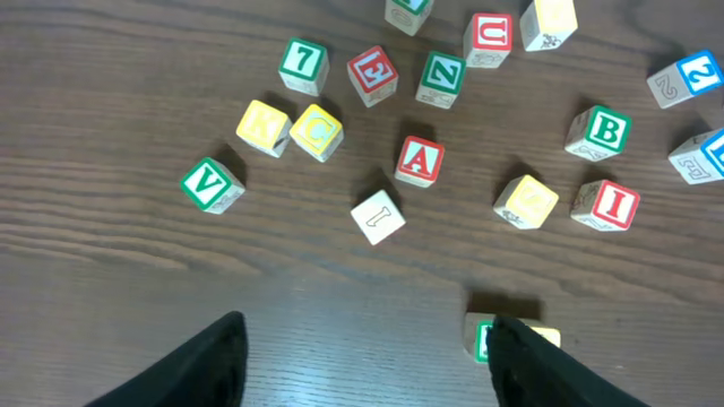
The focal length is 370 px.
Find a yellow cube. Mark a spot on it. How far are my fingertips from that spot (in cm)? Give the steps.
Where the fingertips would meet: at (361, 334), depth ≈ 9.5 cm
Yellow cube: at (265, 124), depth ≈ 27.3 cm
Forward = object depth − fingertip depth = 27.3 − 9.5 = 17.8 cm
Right of the fingertips ≈ -7.3 cm
Down from the fingertips ≈ -9.3 cm
Total distance = √(forward² + right² + down²) = √(17.8² + (-7.3)² + (-9.3)²) = 21.4 cm
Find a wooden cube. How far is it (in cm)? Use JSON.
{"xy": [604, 208], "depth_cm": 26.9}
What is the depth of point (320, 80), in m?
0.294
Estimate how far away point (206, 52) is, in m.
0.311
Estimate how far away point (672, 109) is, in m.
0.308
